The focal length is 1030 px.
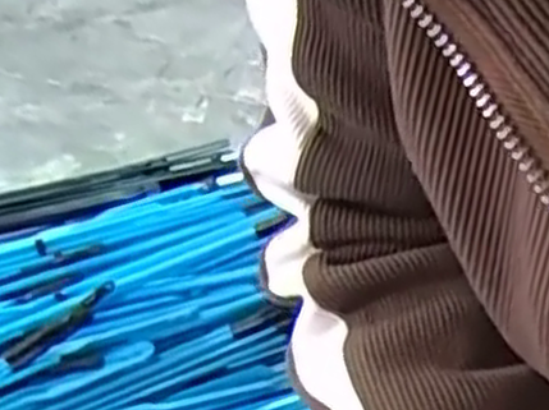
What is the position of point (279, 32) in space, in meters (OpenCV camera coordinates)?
(0.002, -0.055, 0.328)

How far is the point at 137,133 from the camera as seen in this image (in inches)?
26.50

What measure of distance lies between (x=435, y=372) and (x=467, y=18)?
135 millimetres

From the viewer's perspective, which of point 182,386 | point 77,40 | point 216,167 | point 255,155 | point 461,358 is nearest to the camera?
point 461,358

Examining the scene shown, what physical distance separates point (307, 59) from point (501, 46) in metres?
0.117

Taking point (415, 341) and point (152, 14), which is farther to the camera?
point (152, 14)

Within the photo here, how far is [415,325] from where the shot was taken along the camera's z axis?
0.307 m

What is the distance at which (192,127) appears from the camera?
26.28 inches

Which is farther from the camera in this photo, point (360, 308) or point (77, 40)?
point (77, 40)

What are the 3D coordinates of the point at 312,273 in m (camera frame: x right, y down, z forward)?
(0.012, 0.022, 0.325)

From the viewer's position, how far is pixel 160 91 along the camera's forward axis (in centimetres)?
70.6

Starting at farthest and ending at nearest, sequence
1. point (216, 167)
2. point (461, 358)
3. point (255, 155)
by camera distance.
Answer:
point (216, 167)
point (255, 155)
point (461, 358)

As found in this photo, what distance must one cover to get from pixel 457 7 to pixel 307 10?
10.5 cm

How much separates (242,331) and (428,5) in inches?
9.79

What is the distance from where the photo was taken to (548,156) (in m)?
0.186

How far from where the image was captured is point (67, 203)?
0.544 meters

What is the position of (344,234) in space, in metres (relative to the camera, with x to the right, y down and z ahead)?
(0.022, 0.009, 0.327)

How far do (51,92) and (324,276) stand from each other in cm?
45.1

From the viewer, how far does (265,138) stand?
0.344m

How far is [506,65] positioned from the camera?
18.9 centimetres

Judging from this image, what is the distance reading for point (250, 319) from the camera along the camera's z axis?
425mm

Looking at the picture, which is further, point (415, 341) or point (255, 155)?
point (255, 155)

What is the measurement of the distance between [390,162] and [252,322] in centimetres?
14.1
